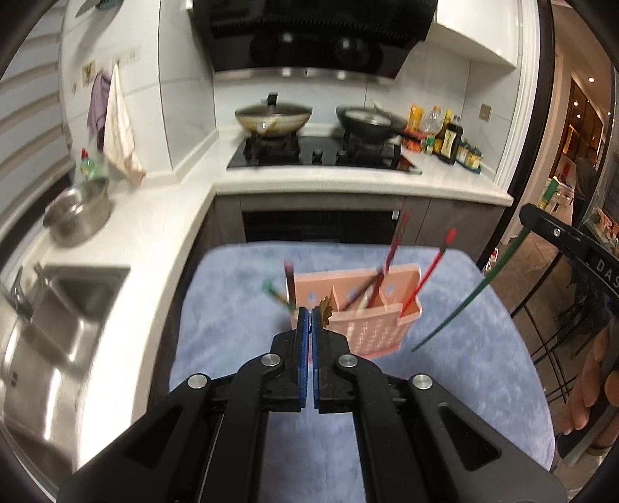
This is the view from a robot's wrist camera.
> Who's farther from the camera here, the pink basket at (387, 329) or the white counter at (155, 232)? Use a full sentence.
For the pink basket at (387, 329) versus the white counter at (155, 232), the deeper object is the white counter.
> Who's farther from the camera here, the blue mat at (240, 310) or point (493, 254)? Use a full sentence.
For the blue mat at (240, 310) versus point (493, 254), the deeper object is point (493, 254).
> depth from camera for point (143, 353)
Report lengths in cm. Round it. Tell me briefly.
The z-distance from the camera to point (143, 353) is 28 cm.
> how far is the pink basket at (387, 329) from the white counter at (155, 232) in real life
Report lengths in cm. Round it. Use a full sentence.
The actual distance between the white counter at (155, 232) and the pink basket at (387, 329) is close to 55 cm.
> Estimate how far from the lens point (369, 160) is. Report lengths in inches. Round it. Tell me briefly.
The distance from the camera to point (369, 160) is 35 in.
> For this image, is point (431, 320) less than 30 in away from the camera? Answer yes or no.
Yes.
